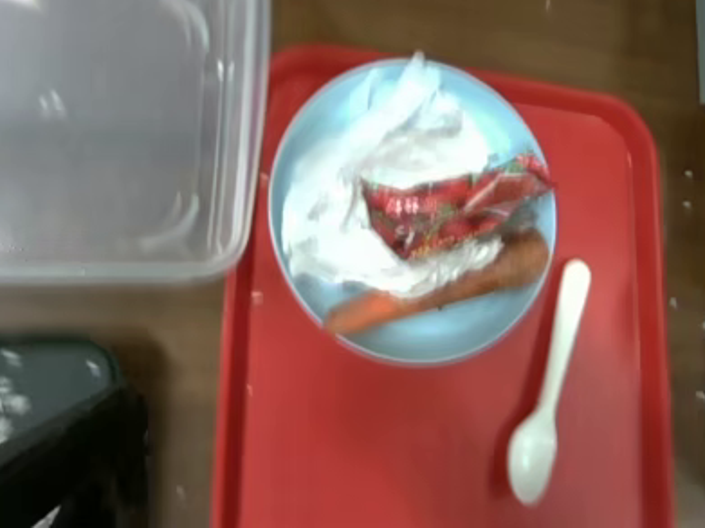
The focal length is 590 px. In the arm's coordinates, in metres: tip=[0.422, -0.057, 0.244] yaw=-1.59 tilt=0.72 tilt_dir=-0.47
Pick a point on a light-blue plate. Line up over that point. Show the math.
Light-blue plate: at (433, 337)
Spot straight below the gripper: (270, 337)
Error right in the image ≈ 0.093 m
Error up in the image ≈ 0.000 m
Image right, in the arm's axes = (cos(yaw), sin(yaw)) = (cos(-1.59), sin(-1.59)) = (-0.019, -1.000)
Image up, in the arm's axes = (-sin(yaw), cos(yaw)) = (1.000, -0.019)
Move = error right × image right + error up × image up = 0.093 × (-0.019, -1.000) + 0.000 × (1.000, -0.019) = (-0.002, -0.093) m
New position = tip + move = (0.422, -0.057) + (-0.002, -0.093) = (0.420, -0.150) m
Distance to move = √((-0.002)² + (-0.093)²) = 0.093 m
Already lined up (within 0.02 m)? 0.093 ≥ 0.02, so no
